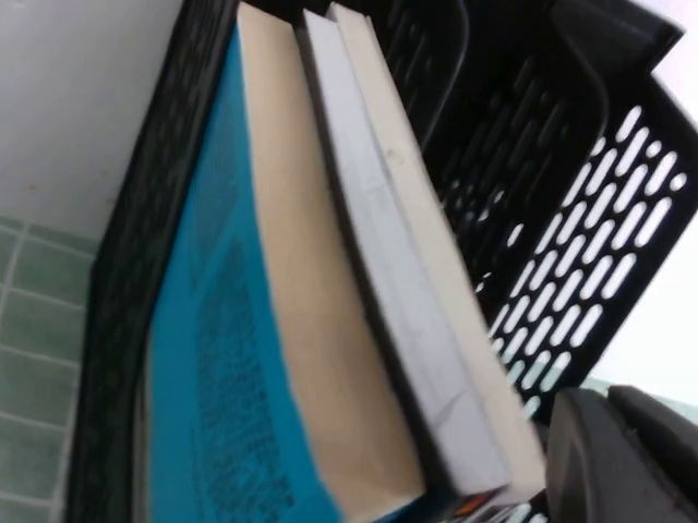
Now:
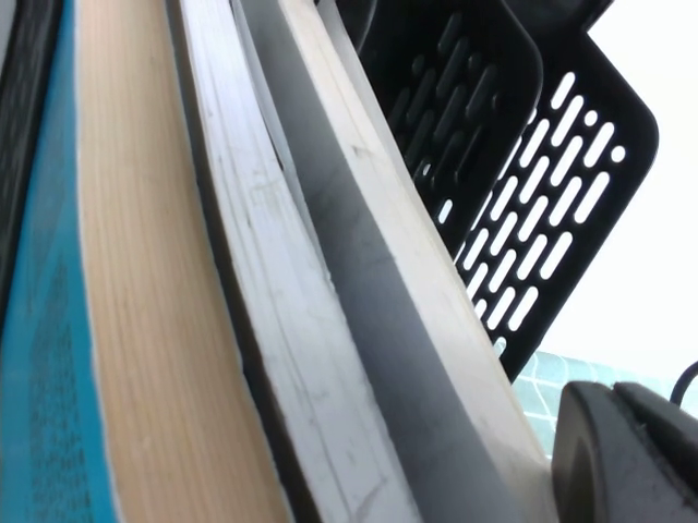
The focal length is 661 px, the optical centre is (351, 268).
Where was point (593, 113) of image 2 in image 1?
[657, 144]
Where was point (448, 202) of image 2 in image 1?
[520, 225]
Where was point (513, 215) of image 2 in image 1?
[580, 237]
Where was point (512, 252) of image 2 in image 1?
[578, 271]
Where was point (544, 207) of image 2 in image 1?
[609, 230]
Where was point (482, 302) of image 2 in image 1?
[549, 319]
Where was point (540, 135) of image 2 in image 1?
[607, 163]
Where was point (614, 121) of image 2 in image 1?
[677, 150]
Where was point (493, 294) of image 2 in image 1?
[559, 312]
